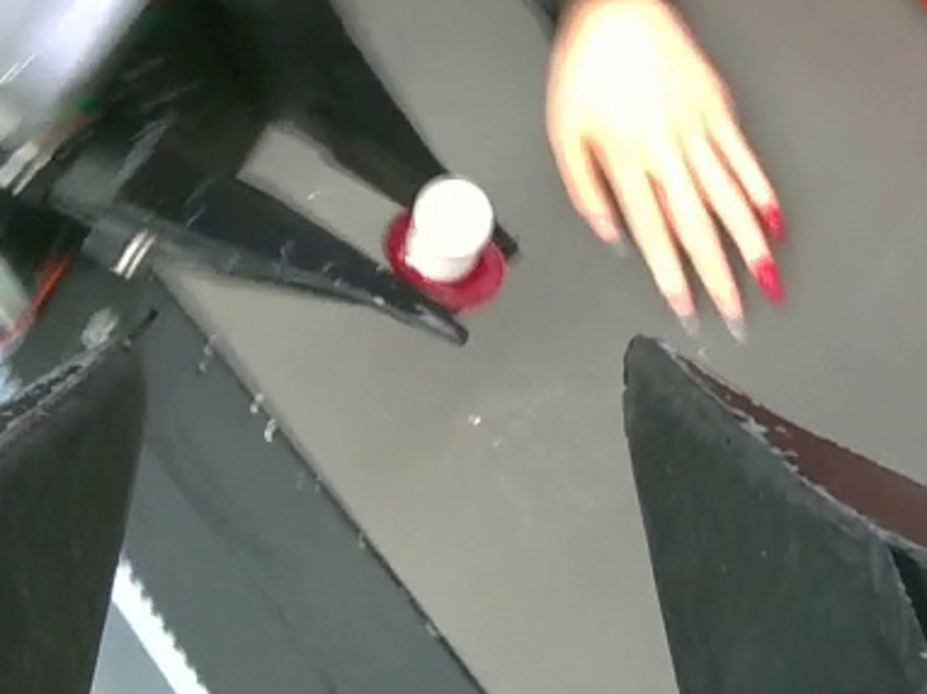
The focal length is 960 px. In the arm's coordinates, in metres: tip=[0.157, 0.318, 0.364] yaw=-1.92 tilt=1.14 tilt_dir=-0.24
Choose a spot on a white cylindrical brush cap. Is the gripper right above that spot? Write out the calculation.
White cylindrical brush cap: pixel (450, 217)
Spot straight below the gripper: (553, 439)
Offset right in the image ~ 0.000 m
Offset up in the image ~ 0.037 m
Image right, in the arm's axes = (cos(yaw), sin(yaw)) = (cos(-1.92), sin(-1.92)) = (-0.342, -0.940)
Image up, in the arm's axes = (-sin(yaw), cos(yaw)) = (0.940, -0.342)
Move = offset right * image right + offset up * image up = 0.000 * (-0.342, -0.940) + 0.037 * (0.940, -0.342) = (0.035, -0.013) m
Goal = tip + move = (0.157, 0.318) + (0.035, -0.013) = (0.192, 0.305) m
Distance to move = sqrt(0.035**2 + (-0.013)**2) = 0.037 m
Lined up (within 0.02 m)? 0.037 >= 0.02, so no
